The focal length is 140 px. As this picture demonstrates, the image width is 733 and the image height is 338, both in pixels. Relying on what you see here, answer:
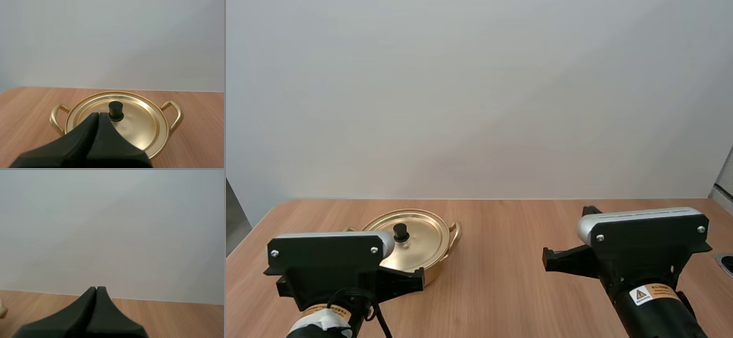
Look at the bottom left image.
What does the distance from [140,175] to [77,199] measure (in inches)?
7.00

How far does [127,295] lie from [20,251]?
0.36 meters

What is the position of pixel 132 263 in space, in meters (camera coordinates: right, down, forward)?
(0.061, 0.024, 0.414)

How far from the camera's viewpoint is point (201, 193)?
35.4cm

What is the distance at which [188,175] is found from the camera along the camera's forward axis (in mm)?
343

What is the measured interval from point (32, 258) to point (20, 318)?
17.2 cm

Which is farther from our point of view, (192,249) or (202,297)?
(202,297)

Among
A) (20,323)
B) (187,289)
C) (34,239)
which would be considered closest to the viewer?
(20,323)

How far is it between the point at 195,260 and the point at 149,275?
0.14 meters

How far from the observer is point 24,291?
457 mm

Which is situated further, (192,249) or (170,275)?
(170,275)

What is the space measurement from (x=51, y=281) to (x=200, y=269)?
47.5 cm

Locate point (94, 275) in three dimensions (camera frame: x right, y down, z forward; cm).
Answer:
(-5.9, 6.5, 43.1)

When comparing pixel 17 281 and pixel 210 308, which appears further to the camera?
pixel 17 281

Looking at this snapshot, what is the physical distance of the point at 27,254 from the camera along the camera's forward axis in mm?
417

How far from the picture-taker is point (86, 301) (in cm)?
8.5

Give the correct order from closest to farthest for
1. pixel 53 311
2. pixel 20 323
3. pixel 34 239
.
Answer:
pixel 20 323 < pixel 53 311 < pixel 34 239

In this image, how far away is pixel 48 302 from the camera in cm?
41.1

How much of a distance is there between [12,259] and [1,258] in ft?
0.12

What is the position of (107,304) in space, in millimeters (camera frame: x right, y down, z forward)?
(-3, 30, 83)

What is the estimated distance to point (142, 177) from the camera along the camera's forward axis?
0.35m

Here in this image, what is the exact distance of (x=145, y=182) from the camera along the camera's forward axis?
35.0cm

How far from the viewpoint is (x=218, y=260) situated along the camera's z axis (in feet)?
1.32
